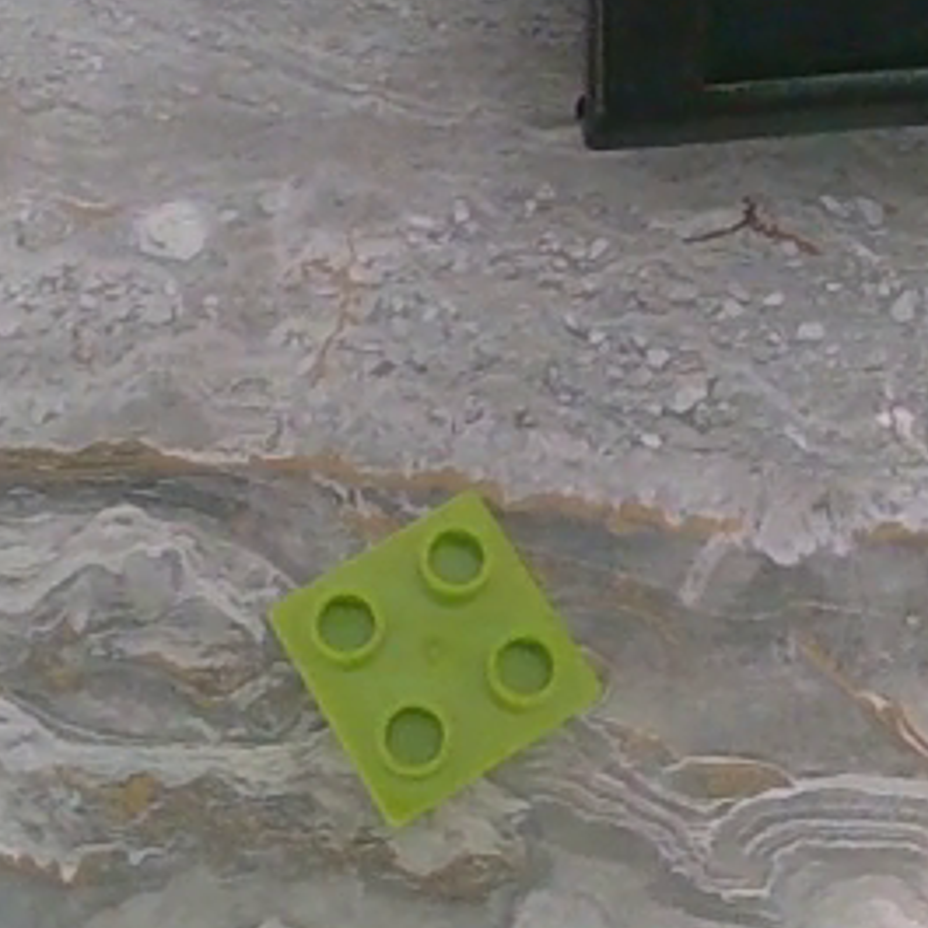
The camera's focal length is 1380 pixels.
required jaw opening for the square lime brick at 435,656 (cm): 3.2
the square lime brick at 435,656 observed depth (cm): 17.4
